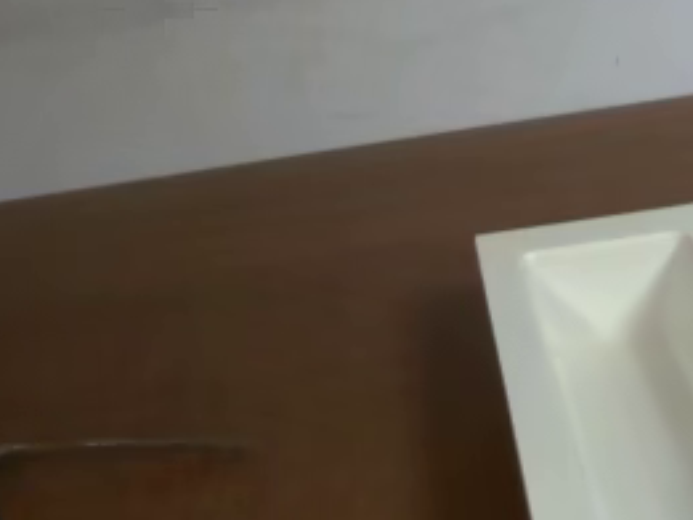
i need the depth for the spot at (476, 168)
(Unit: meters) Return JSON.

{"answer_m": 0.566}

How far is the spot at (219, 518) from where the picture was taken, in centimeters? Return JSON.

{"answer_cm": 35.4}

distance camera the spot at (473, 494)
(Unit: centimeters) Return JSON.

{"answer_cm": 33.9}

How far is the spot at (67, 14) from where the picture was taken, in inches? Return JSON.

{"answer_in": 23.3}

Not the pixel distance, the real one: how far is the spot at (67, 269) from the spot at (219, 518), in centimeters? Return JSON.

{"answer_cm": 25.7}

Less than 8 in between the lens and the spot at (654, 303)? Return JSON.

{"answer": false}

